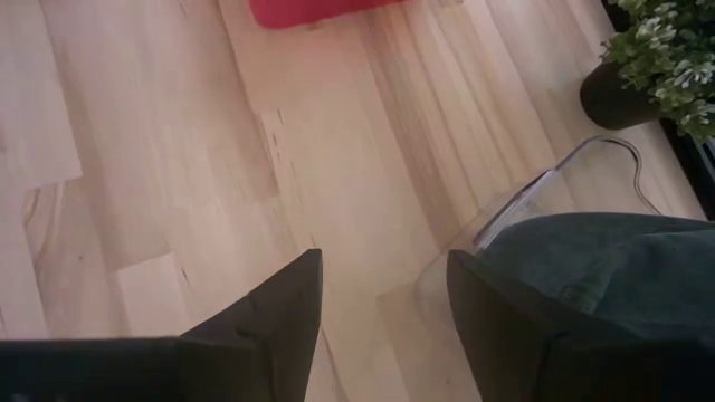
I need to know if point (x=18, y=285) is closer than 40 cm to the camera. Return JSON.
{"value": true}

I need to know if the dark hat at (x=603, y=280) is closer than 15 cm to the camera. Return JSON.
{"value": false}

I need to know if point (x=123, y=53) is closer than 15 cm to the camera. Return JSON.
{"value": false}

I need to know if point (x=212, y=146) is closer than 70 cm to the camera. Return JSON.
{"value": true}

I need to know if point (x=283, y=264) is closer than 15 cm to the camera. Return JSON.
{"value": false}

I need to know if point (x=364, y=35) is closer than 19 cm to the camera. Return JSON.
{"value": false}

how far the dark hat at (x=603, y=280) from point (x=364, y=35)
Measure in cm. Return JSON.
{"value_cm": 27.7}

